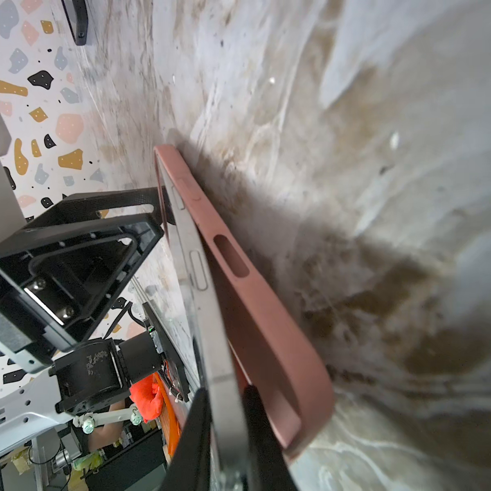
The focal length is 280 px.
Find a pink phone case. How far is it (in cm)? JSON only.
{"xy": [300, 416], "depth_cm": 6.9}
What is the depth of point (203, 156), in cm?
13.2
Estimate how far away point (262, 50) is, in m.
0.08
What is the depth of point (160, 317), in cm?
43.7
